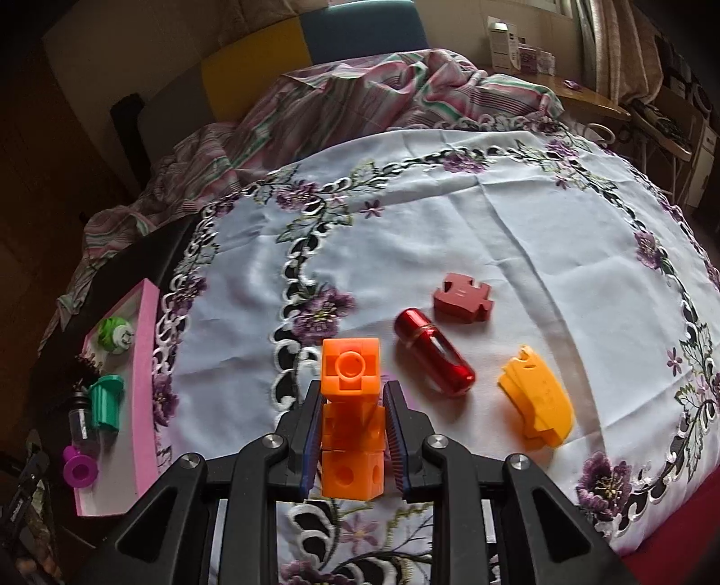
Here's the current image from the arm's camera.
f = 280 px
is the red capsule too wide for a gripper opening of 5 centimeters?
no
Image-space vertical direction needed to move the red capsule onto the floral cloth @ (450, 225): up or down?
up
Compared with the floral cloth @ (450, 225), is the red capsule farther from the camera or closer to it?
closer
